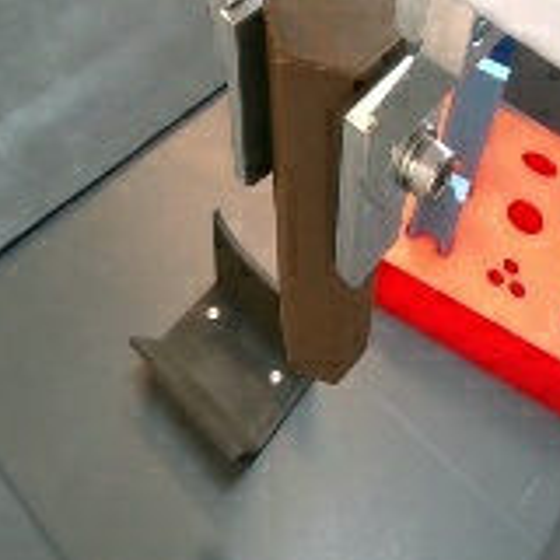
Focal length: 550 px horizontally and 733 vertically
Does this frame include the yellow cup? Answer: Nope.
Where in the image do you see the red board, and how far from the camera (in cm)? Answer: column 533, row 295, 47.7 cm
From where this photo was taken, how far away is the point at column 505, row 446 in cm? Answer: 45.8
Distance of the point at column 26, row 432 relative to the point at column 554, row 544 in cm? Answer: 42.3
